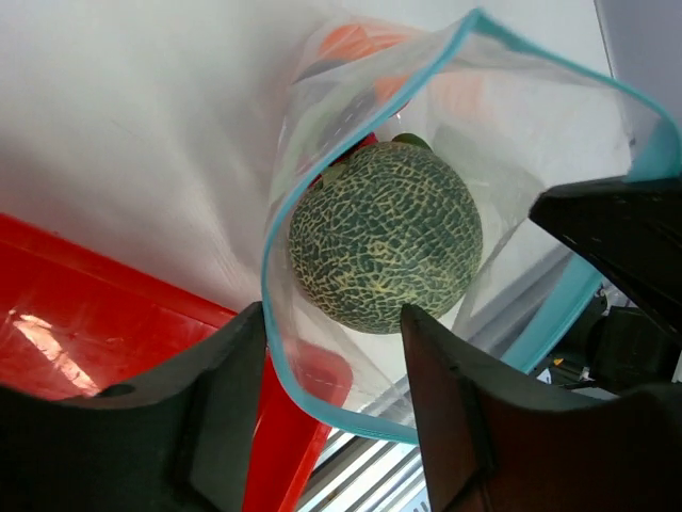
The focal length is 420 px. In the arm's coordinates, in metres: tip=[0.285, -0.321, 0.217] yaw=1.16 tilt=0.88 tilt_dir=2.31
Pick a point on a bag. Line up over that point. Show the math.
Bag: at (522, 122)
Going straight down, the gripper lands at: (224, 263)
Gap right in the picture ~ 0.320 m
Gap up in the picture ~ 0.147 m
Picture right, in the arm's axes = (cos(yaw), sin(yaw)) = (cos(1.16), sin(1.16)) = (0.399, 0.917)
Picture up, in the arm's axes = (-sin(yaw), cos(yaw)) = (-0.917, 0.399)
Move = gap right * picture right + gap up * picture up = 0.320 * (0.399, 0.917) + 0.147 * (-0.917, 0.399) = (-0.007, 0.352) m
Target = tip + move = (0.285, -0.321) + (-0.007, 0.352) = (0.278, 0.031) m
Length of the move = sqrt((-0.007)**2 + 0.352**2) = 0.352 m
Lined up to begin with (within 0.02 m)? 0.352 >= 0.02, so no
